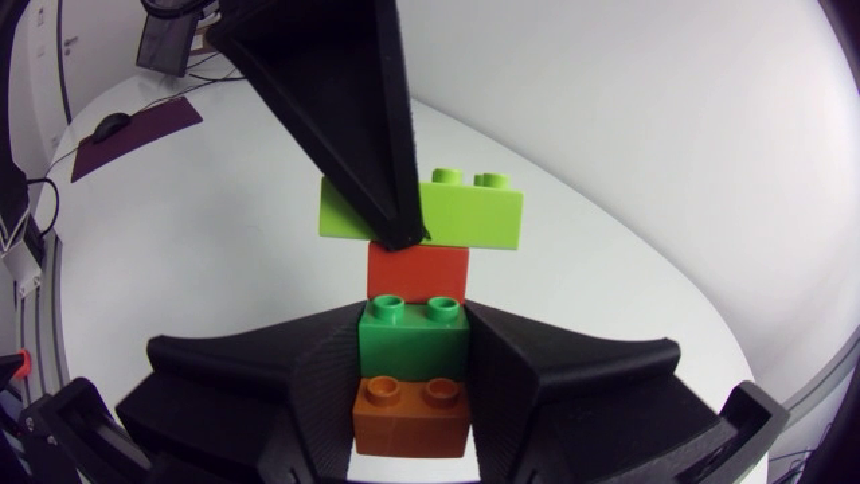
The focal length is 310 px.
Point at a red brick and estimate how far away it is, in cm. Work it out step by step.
Location: (419, 273)
Edges: (366, 271), (466, 277)
Size in the image = sqrt((466 - 366)^2 + (277 - 271)^2) = 100 px
Actual size: about 3.1 cm
Distance from the camera = focal length * actual size / size in the image = 310 * 3.1 / 100 = 9.6 cm
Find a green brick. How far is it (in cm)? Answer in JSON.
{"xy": [413, 331], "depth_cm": 8.3}
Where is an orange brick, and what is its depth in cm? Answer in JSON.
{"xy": [411, 416], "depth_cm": 7.0}
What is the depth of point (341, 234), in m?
0.091
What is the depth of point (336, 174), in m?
0.078
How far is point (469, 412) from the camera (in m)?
0.073
